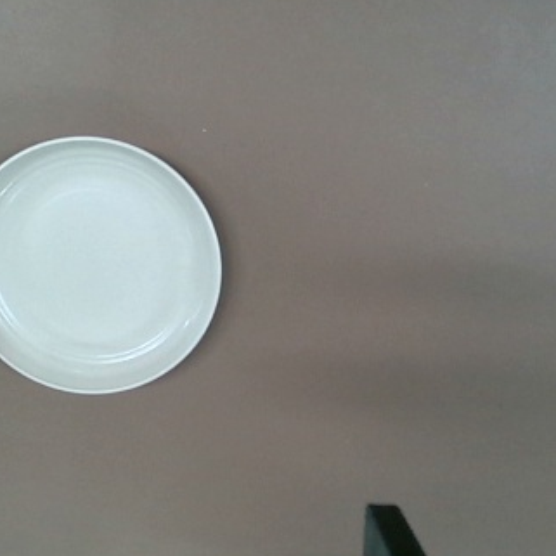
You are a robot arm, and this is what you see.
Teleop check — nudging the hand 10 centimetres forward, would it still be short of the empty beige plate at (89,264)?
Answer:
yes
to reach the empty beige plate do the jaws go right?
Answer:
no
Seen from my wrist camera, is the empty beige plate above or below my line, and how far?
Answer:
up by 2.6 centimetres
